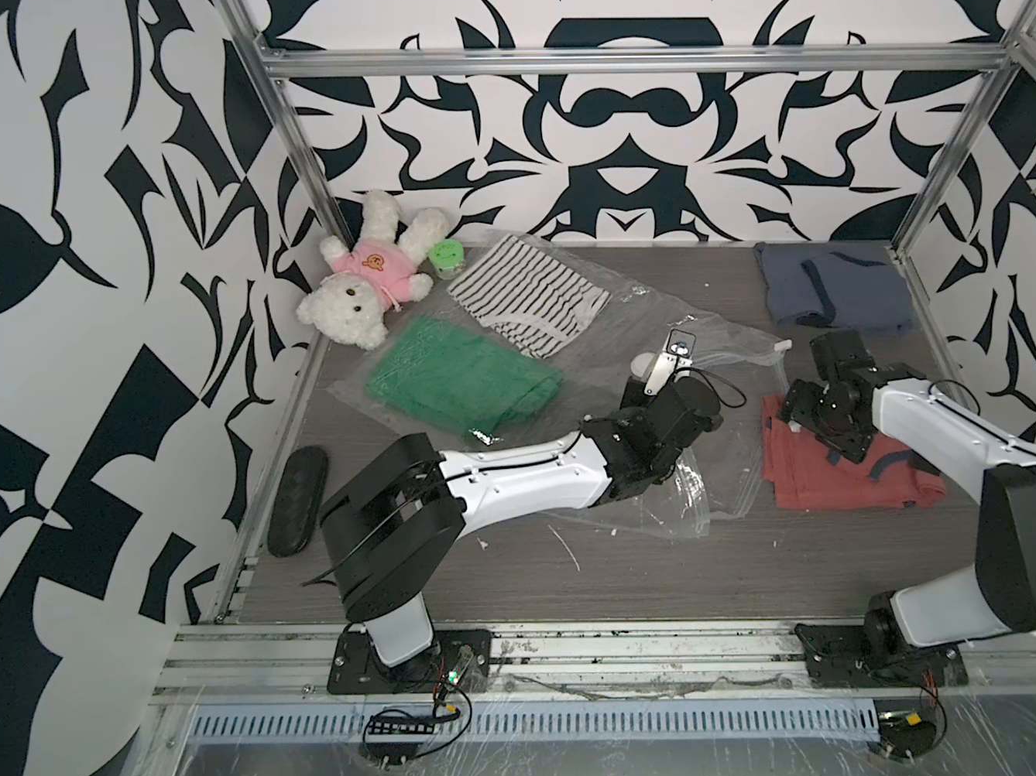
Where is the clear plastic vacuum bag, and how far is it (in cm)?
(532, 343), 105.2 cm
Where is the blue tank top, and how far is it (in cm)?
(816, 283), 114.7 cm
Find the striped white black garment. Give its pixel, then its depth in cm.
(543, 305), 111.6 cm
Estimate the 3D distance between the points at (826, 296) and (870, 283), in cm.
9.1
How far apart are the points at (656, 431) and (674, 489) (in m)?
0.199
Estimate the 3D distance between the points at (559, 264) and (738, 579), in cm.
64.2
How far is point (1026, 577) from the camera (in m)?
0.442
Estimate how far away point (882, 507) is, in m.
0.885
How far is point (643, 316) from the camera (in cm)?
107.6
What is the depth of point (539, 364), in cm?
102.7
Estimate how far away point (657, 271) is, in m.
1.166
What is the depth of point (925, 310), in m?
1.184
